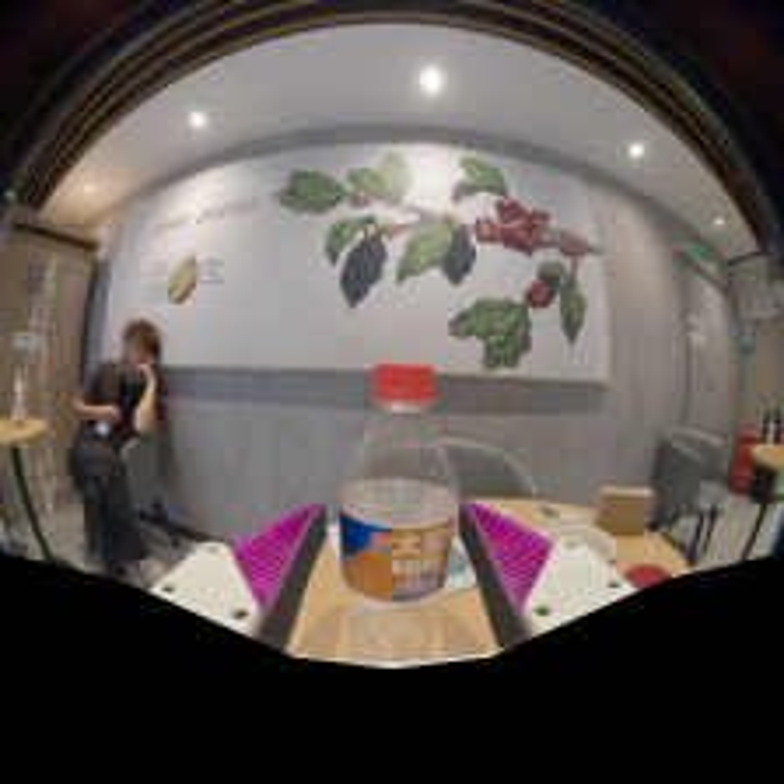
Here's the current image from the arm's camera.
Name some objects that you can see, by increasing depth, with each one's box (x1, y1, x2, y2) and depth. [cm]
1. clear plastic bottle: [340, 364, 458, 662], 13.3 cm
2. dark red round object: [374, 364, 434, 402], 14.5 cm
3. white bowl: [542, 525, 616, 564], 22.2 cm
4. round wooden table: [287, 497, 690, 662], 22.6 cm
5. white paper sheet: [326, 525, 476, 595], 33.1 cm
6. gray chair: [119, 430, 182, 550], 99.0 cm
7. gray chair: [441, 438, 536, 500], 110.1 cm

